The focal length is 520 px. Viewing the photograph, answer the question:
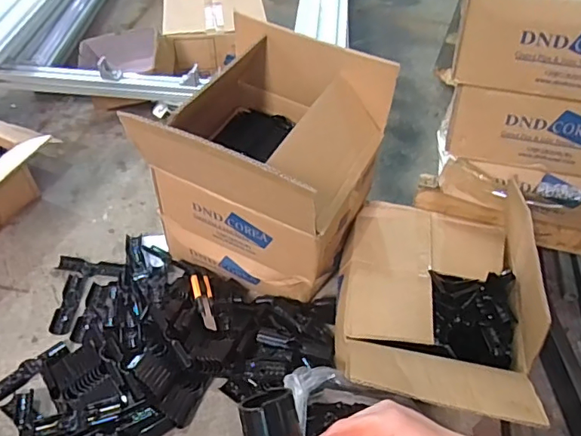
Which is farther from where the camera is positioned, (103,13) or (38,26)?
(103,13)

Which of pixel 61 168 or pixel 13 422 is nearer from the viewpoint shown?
pixel 13 422

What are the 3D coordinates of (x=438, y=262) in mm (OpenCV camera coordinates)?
(259, 79, 904)

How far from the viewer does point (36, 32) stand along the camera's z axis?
136.9cm

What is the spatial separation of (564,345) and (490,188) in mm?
302

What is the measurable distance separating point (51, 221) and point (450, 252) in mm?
821

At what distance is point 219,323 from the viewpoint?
0.88 meters

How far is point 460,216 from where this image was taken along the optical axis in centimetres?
101.3

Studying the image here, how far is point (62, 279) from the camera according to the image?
1.02 metres

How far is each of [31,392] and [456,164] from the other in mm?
811

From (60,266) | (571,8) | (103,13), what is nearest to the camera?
(571,8)

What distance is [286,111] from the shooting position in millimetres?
1005

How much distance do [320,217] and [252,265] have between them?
17.8cm

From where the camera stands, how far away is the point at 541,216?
940 mm

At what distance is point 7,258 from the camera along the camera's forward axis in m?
1.06

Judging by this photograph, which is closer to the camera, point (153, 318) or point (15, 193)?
point (153, 318)

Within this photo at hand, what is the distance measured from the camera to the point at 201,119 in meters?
1.07

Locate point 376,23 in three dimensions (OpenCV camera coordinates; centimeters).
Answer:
(28.8, -63.9, 177.5)

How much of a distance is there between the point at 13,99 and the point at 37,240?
1.685 ft

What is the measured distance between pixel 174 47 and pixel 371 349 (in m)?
1.00

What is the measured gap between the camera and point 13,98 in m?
1.42

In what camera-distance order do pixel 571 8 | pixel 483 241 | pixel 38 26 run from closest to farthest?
pixel 571 8
pixel 483 241
pixel 38 26

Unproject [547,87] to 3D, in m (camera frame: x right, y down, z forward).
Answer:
(0.359, -0.181, 0.733)
